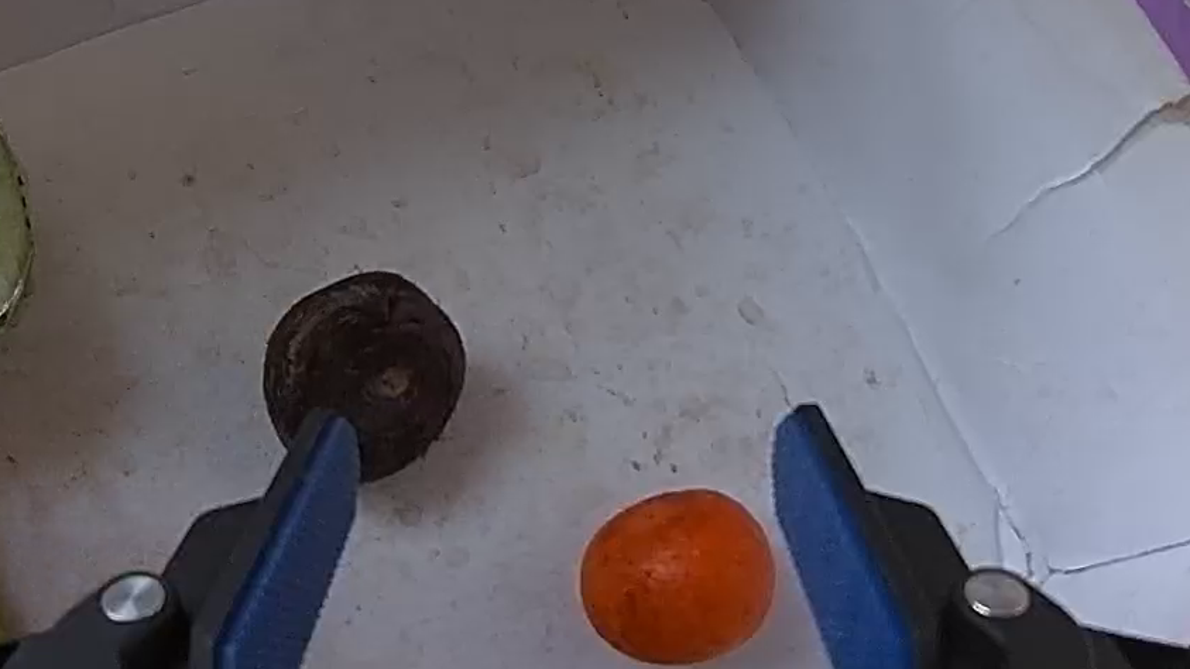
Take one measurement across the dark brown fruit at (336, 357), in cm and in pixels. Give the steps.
Physical size ≈ 3.8 cm
Endpoints: (275, 329), (451, 409)
Apparent size = √((451 − 275)² + (409 − 329)²) = 193 px
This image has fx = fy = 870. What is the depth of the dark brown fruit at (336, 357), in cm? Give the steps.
Distance = focal length × physical size ÷ apparent size = 870 × 3.8 ÷ 193 = 17.1 cm
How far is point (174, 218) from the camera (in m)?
0.189
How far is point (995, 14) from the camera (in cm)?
17.3
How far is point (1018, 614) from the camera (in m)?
0.068
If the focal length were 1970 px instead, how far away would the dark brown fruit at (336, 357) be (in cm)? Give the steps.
Distance = focal length × physical size ÷ apparent size = 1970 × 3.8 ÷ 193 = 38.8 cm
